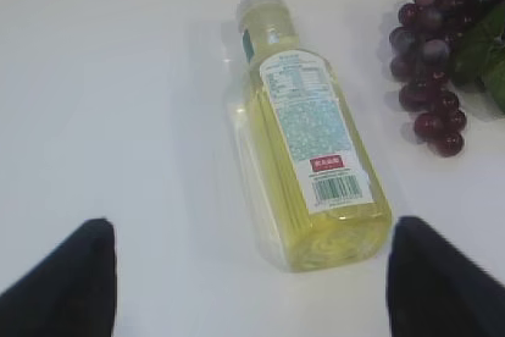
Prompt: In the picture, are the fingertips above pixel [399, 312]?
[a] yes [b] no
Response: a

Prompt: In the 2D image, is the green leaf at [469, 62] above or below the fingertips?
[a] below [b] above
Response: b

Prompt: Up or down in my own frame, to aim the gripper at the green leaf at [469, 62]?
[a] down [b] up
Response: a

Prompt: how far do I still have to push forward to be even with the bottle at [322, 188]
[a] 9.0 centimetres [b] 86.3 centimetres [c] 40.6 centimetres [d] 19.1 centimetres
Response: d

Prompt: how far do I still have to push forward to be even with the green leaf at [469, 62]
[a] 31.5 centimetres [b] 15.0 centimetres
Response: a

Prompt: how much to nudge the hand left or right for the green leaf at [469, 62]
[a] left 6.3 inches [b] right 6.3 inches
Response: b

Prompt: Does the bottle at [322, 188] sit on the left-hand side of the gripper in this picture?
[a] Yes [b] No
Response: b

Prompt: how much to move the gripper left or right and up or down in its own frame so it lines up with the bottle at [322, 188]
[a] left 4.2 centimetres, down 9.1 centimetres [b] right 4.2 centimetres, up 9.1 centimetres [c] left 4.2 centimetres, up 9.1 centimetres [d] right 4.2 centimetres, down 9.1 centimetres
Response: d

